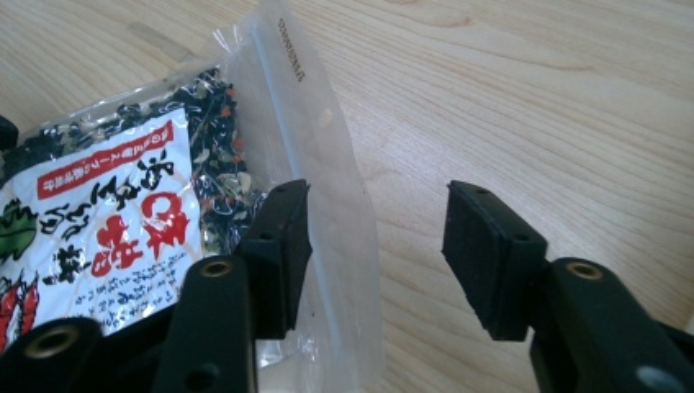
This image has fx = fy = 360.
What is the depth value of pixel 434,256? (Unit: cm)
about 15.0 cm
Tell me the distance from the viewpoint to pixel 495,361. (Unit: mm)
about 134 mm
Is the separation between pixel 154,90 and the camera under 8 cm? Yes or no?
no
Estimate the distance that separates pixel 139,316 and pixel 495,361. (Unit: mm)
about 141 mm
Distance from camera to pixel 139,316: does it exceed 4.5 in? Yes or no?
yes
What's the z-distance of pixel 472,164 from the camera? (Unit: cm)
about 16.1 cm
